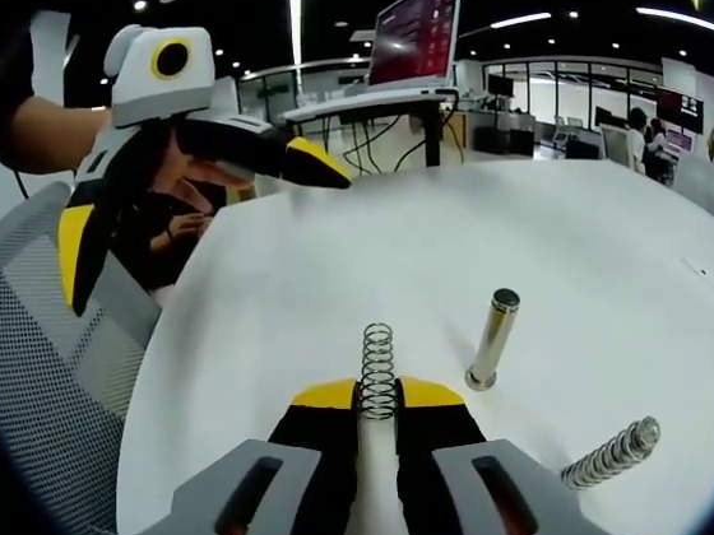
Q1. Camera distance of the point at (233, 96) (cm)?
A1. 424.6cm

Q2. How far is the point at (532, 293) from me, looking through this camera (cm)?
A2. 17.2cm

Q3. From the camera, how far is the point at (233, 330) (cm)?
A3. 18.1cm

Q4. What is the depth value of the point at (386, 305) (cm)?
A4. 18.8cm

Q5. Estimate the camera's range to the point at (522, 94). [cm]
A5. 400.0cm

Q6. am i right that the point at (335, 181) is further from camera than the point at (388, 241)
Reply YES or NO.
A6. NO

